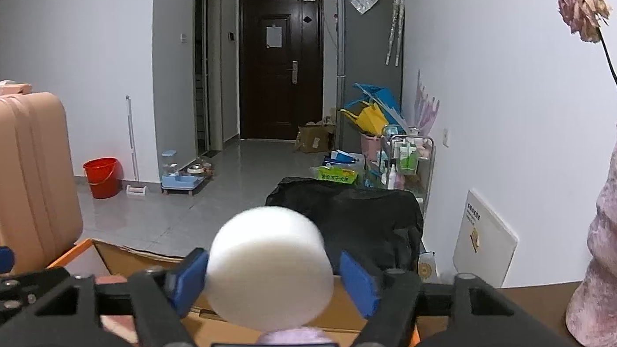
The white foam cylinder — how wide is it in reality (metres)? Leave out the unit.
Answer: 0.049
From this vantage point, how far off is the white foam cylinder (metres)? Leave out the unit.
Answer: 0.117
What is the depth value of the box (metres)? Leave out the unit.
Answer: 0.316
